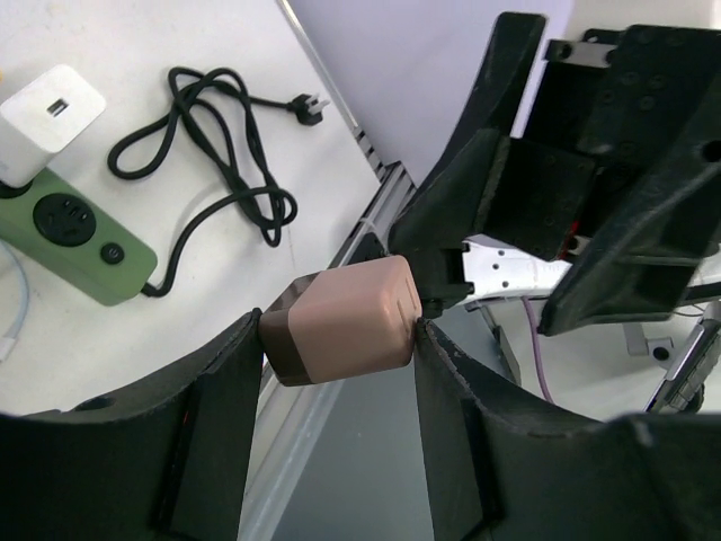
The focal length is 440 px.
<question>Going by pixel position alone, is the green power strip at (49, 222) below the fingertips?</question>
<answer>No</answer>
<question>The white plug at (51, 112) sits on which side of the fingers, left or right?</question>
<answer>Left</answer>
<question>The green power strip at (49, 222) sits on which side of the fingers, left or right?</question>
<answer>Left</answer>
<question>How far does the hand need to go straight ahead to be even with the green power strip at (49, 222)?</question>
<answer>~11.8 cm</answer>
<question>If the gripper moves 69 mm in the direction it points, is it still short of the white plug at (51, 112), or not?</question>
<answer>Yes</answer>
